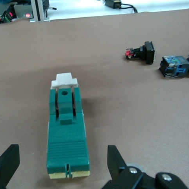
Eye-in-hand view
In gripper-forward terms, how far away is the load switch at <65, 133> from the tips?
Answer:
0.5 inches
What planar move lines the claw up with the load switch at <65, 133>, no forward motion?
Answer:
0.1 inches right / 0.7 inches up
